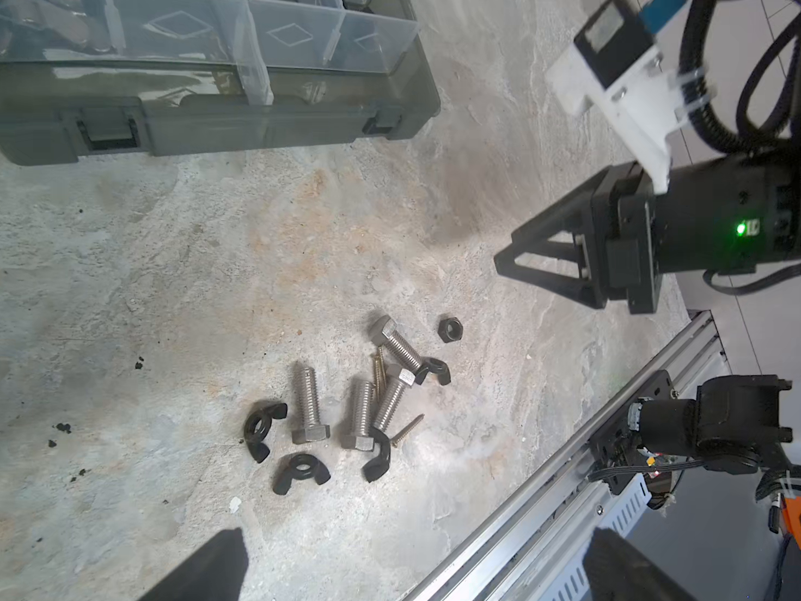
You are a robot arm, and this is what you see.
How far is the black hex nut at <451, 328> from the end of the gripper fingers?
Options: 269 millimeters | 189 millimeters
=> 269 millimeters
Still short of the open grey-green case at <182, 125> after the jaws advance 110 millimeters straight ahead?
Options: No | Yes
=> Yes
The open grey-green case at <182, 125> is the target. How far do I shift sideways and vertically to align?
Options: right 140 millimeters, then up 97 millimeters | right 140 millimeters, then down 97 millimeters | left 140 millimeters, then down 97 millimeters | left 140 millimeters, then up 97 millimeters
=> left 140 millimeters, then up 97 millimeters
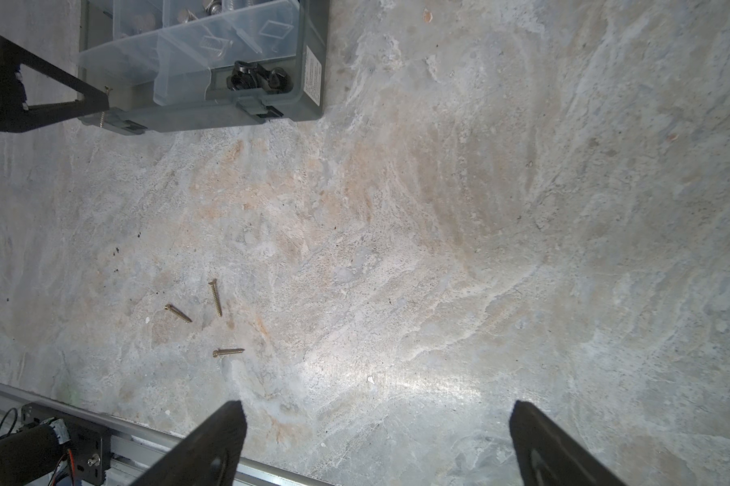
How far is the white sticker at <313, 76> from the end of the gripper fingers?
Options: 468 millimeters | 139 millimeters | 76 millimeters | 255 millimeters
=> 255 millimeters
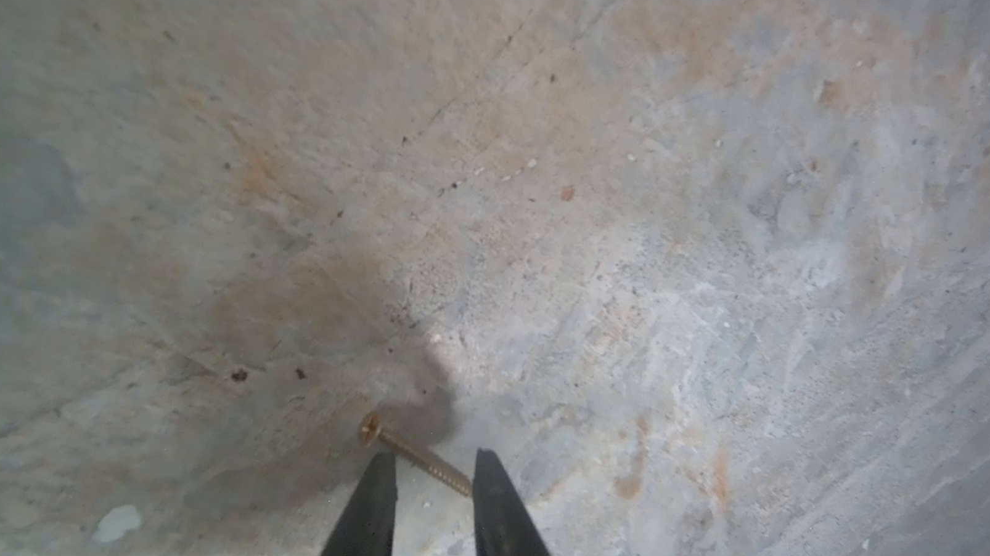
How far is the brass screw at <420, 460> from the end of the gripper fingers?
=> 12 millimeters
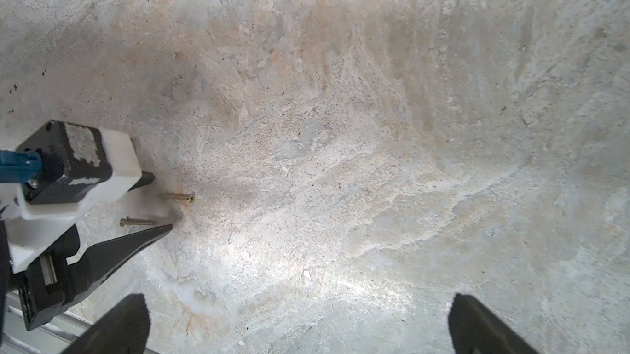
How far is the screws at <137, 221> from the end of the gripper fingers?
Options: 488 millimeters | 254 millimeters
=> 254 millimeters
